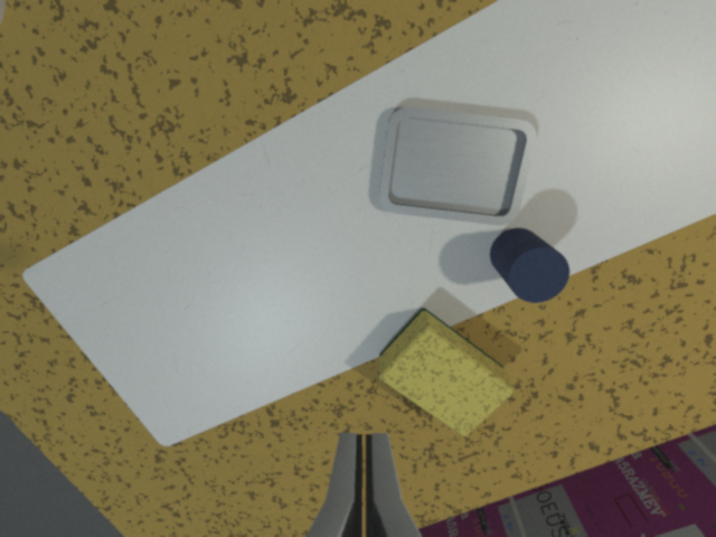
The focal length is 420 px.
(1) For this image, determine the depth of the sponge at (444, 373).
Solution: 35.9 centimeters
(2) For this image, determine the depth of the cylinder at (529, 265).
Solution: 30.6 centimeters
(3) For this image, determine the depth of the spot at (525, 13).
Solution: 30.0 centimeters
(4) For this image, determine the depth of the spot at (244, 399).
Solution: 42.4 centimeters
(5) For this image, determine the depth of the spot at (97, 314).
Solution: 39.7 centimeters
(6) For this image, determine the depth of the spot at (459, 192).
Solution: 34.2 centimeters
(7) Need to know the nearer one: the spot at (563, 512) or the spot at (141, 488).
Solution: the spot at (141, 488)
